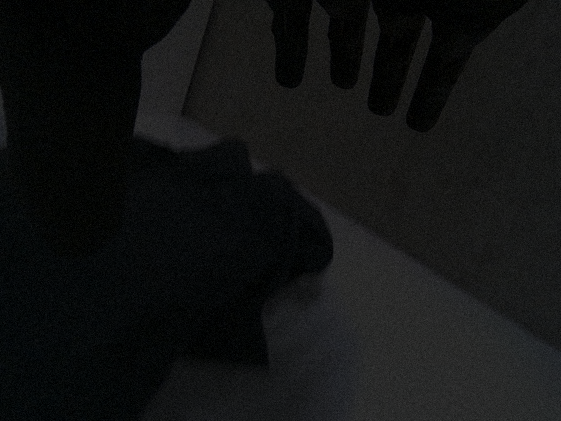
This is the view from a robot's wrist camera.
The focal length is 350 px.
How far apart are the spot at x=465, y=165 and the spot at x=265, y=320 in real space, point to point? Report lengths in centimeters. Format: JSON {"value_cm": 41.2}
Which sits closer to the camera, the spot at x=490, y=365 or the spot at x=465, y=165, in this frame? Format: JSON {"value": "spot at x=490, y=365"}
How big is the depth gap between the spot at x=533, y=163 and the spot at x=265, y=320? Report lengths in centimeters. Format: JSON {"value_cm": 10.7}
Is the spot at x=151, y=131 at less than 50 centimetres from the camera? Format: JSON {"value": false}
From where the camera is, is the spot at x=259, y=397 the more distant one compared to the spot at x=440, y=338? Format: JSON {"value": false}
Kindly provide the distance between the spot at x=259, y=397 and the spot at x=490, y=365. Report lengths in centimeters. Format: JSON {"value_cm": 32.3}
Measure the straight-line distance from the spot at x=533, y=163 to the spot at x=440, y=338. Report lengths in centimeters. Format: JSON {"value_cm": 29.5}
